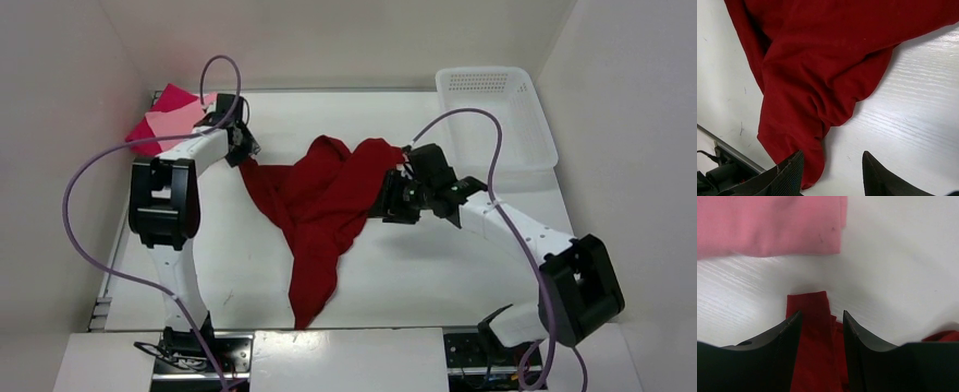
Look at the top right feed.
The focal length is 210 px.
Query: Do we move right or left to line up with the dark red t-shirt at pixel (825, 64)?
Result: left
Query: Would moving the gripper 11 in in its pointing direction leave it still before the dark red t-shirt at pixel (825, 64)?
Result: no
